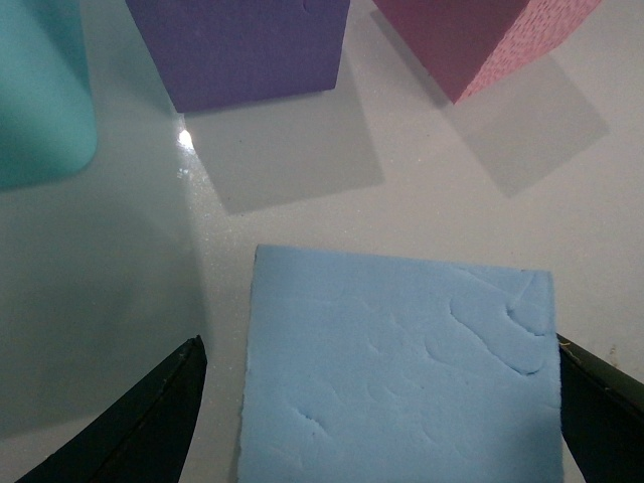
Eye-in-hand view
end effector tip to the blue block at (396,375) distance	0.03 metres
